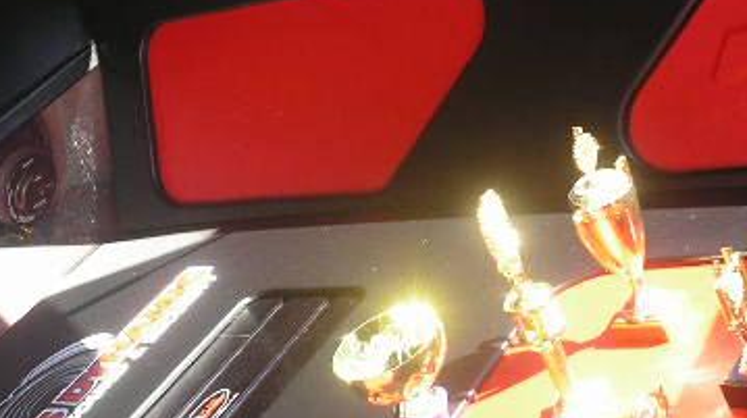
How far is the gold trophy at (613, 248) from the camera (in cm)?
164.0
